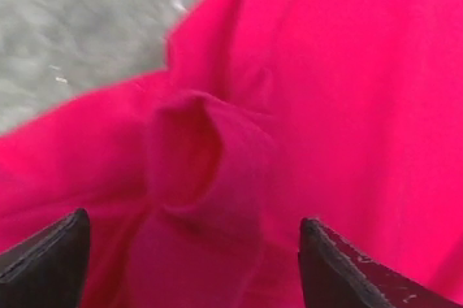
Advance the TCP 70 millimetres along its approach direction: would it remain short of the cloth at (406, 73)? Return a boolean. true
Operator check: the cloth at (406, 73) left or right of TCP? right
